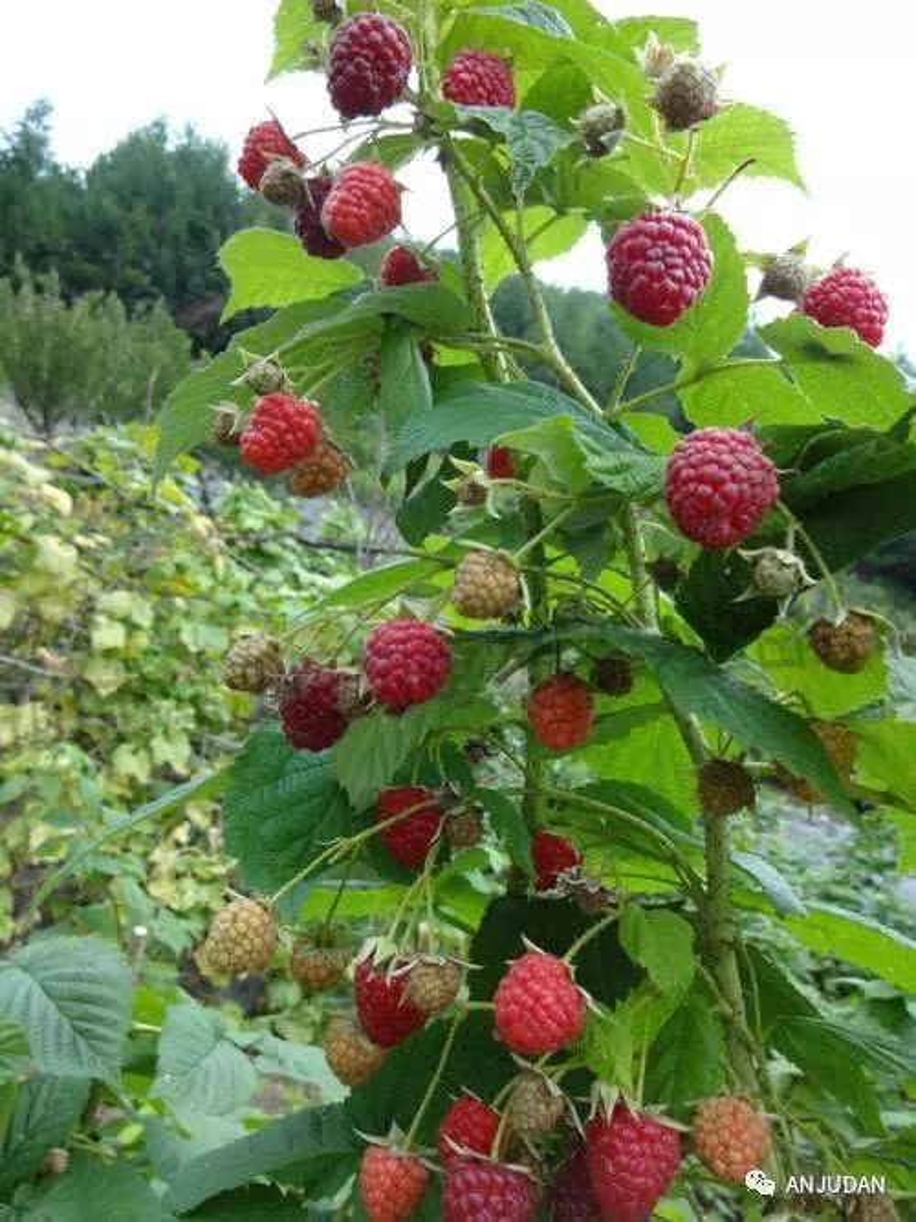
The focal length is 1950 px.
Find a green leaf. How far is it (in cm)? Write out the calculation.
Position in the image: (731, 706)
Edges: (574, 629), (852, 808)
Span in pixels = √((852 - 574)² + (808 - 629)²) = 331 px
Actual span ≈ 6.1 cm
Depth = focal length × actual span / span in pixels = 1950 × 6.1 / 331 = 35.9 cm
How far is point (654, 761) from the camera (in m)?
0.45
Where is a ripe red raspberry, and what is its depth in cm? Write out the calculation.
Position in the image: (719, 486)
Edges: (715, 546), (724, 429)
Span in pixels = √((724 - 715)² + (546 - 429)²) = 117 px
Actual span ≈ 2.1 cm
Depth = focal length × actual span / span in pixels = 1950 × 2.1 / 117 = 35.0 cm
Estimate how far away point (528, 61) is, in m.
0.42
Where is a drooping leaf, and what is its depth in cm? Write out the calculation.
Position in the image: (281, 808)
Edges: (272, 891), (279, 730)
Span in pixels = √((279 - 272)² + (891 - 730)²) = 161 px
Actual span ≈ 3.4 cm
Depth = focal length × actual span / span in pixels = 1950 × 3.4 / 161 = 41.2 cm
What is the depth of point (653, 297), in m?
0.37
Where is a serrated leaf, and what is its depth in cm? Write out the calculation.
Position in the image: (495, 420)
Edges: (402, 429), (618, 433)
Span in pixels = √((618 - 402)² + (433 - 429)²) = 216 px
Actual span ≈ 4.2 cm
Depth = focal length × actual span / span in pixels = 1950 × 4.2 / 216 = 37.9 cm
